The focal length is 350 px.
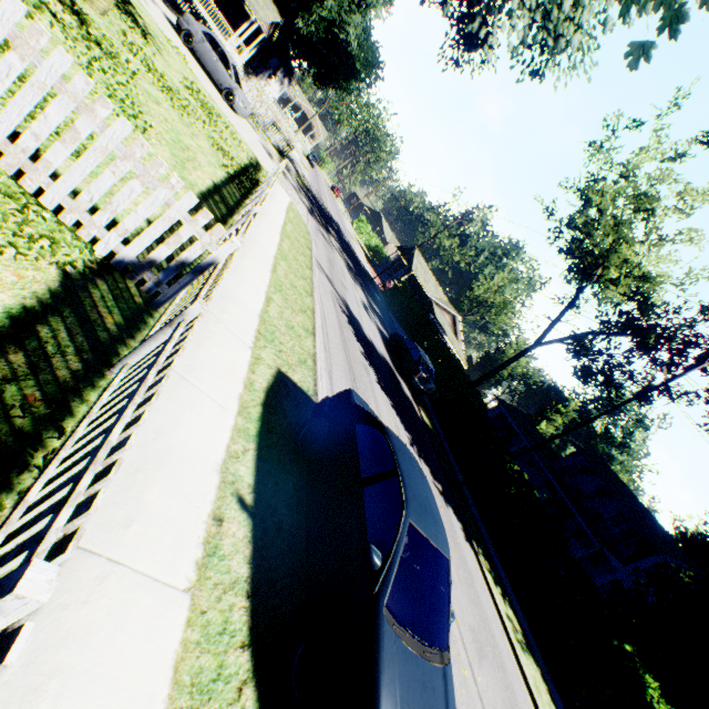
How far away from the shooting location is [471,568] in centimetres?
1093

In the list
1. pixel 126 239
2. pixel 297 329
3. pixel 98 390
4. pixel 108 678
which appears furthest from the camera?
pixel 297 329

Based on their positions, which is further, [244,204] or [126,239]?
[244,204]

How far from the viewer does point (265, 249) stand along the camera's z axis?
10.5m

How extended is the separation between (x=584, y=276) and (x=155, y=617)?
93.7ft

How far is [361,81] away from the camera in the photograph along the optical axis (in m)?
37.7

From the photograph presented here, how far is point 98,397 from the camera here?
3426 millimetres

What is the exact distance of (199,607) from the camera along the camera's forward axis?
305 cm

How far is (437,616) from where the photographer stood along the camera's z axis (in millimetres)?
4152

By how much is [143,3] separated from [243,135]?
6.01 metres

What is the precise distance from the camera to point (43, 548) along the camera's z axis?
1563 mm

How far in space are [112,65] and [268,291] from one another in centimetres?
648

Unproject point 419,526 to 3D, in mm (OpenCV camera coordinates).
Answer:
(789, 2098, 4316)

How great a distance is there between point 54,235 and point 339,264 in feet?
65.4

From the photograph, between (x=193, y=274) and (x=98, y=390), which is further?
(x=193, y=274)

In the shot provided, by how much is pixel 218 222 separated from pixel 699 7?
913 centimetres

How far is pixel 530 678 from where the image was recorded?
9.58m

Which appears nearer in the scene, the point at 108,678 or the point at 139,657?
the point at 108,678

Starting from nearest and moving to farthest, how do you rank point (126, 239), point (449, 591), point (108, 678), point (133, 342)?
point (108, 678)
point (133, 342)
point (449, 591)
point (126, 239)

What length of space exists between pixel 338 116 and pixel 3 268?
79.0 m

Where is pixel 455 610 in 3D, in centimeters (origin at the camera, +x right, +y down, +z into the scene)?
(230, 582, 805)

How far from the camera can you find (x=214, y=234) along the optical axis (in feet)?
14.6

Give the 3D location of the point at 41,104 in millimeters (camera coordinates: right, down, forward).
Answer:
(-4559, -3639, 5164)
